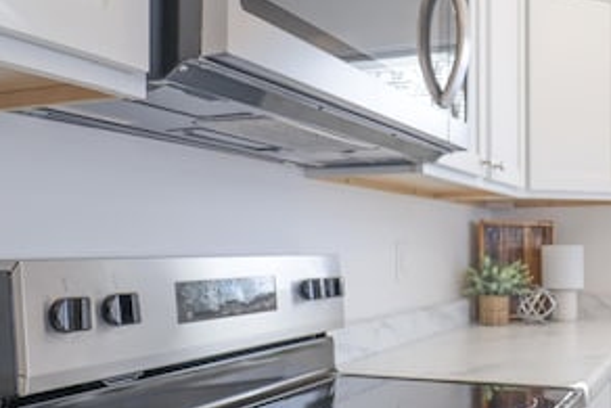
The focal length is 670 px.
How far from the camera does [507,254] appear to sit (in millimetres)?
2434

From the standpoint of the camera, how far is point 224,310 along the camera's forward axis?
1211 millimetres

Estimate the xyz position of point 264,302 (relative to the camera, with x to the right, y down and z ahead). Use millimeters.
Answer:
(-70, 186, 1297)

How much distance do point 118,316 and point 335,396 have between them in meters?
0.47

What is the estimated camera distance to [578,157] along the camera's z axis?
2.13 meters

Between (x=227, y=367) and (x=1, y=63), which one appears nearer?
(x=1, y=63)

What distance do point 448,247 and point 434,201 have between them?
0.62 ft

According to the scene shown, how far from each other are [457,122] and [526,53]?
0.97 meters

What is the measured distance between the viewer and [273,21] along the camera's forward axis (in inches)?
32.2

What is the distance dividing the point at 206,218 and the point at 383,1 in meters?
0.52

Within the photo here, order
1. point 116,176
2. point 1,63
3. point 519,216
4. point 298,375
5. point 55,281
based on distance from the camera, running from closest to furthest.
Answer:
point 1,63
point 55,281
point 116,176
point 298,375
point 519,216

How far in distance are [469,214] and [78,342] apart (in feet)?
5.81

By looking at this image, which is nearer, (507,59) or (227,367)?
(227,367)

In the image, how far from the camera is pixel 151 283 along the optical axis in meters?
1.08

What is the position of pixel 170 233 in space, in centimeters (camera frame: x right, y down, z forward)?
(-22, 5, 123)

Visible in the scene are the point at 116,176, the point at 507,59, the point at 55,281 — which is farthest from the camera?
the point at 507,59

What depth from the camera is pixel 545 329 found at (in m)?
2.15

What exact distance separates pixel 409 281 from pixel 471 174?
46cm

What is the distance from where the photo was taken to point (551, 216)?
8.58 ft

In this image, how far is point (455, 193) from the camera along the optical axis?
203 centimetres

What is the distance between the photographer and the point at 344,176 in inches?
59.1

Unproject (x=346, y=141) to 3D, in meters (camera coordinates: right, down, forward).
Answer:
(0.07, -0.11, 1.15)

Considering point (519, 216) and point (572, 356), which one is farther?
point (519, 216)
